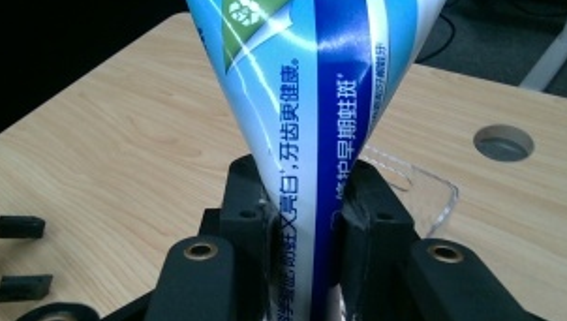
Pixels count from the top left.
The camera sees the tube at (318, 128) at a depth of 8 cm.
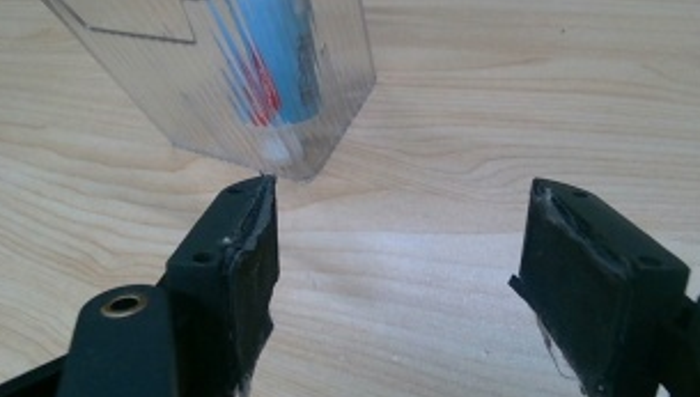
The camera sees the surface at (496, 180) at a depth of 22 cm.
